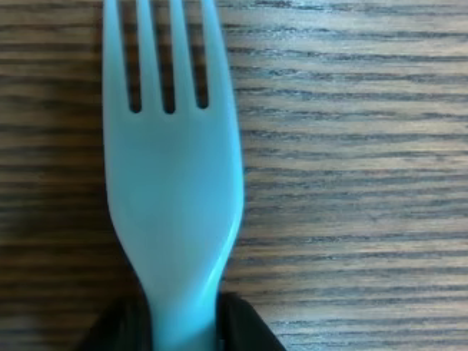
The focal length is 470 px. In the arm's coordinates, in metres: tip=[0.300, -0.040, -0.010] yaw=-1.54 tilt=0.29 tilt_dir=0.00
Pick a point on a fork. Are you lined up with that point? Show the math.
Fork: at (173, 151)
Going straight down, the gripper lands at: (178, 316)
Gap right in the picture: about -0.001 m
Gap up in the picture: about 0.036 m
Picture right, in the arm's axes = (cos(yaw), sin(yaw)) = (cos(-1.54), sin(-1.54)) = (0.031, -1.000)
Picture up, in the arm's axes = (-sin(yaw), cos(yaw)) = (1.000, 0.031)
Move = gap right * picture right + gap up * picture up = -0.001 * (0.031, -1.000) + 0.036 * (1.000, 0.031) = (0.036, 0.002) m
Target = tip + move = (0.300, -0.040) + (0.036, 0.002) = (0.336, -0.038) m
Length of the move = sqrt(0.036^2 + 0.002^2) = 0.036 m
Lined up (within 0.02 m)? 0.036 >= 0.02, so no
